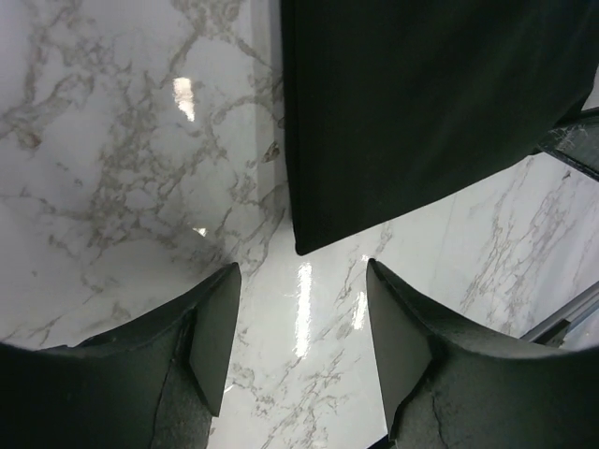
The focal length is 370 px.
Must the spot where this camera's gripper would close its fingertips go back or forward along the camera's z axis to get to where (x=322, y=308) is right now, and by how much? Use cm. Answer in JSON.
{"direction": "forward", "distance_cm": 4.8}

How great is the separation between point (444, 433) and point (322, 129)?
10.5cm

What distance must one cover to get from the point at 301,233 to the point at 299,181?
24mm

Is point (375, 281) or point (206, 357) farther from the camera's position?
point (375, 281)

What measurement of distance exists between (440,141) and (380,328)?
10.3 centimetres

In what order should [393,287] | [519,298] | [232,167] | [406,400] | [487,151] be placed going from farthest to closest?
[519,298] > [487,151] > [232,167] > [393,287] > [406,400]

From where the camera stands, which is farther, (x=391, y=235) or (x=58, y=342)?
(x=391, y=235)

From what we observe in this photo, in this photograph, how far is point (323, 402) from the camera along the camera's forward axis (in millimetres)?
243

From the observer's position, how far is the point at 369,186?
0.167 m

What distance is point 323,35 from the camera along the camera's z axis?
0.404ft

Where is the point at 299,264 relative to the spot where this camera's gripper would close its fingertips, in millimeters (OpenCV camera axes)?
(-1, -1, 23)

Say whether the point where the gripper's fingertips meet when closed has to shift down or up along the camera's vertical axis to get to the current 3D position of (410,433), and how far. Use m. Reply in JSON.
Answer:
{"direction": "down", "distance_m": 0.032}

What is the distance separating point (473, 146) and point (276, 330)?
142 mm

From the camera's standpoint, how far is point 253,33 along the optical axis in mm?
116

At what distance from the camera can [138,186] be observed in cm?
11.6

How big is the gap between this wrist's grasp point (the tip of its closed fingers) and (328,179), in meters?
0.040

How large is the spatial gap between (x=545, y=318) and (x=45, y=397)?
0.575 m

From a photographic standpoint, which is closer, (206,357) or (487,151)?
(206,357)

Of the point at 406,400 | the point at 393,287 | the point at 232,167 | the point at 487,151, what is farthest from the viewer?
the point at 487,151

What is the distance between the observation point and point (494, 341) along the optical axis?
71 mm

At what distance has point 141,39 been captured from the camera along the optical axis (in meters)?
0.100

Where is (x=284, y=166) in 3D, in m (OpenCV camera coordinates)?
(-0.008, -0.023, 0.144)

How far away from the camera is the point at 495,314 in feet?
1.192

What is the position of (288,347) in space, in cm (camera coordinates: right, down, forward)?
(-0.9, 6.5, 19.6)

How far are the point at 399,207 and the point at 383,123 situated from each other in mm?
49

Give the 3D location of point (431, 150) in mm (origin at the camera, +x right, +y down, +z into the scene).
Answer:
(62, -37, 177)

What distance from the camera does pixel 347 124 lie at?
0.145 meters
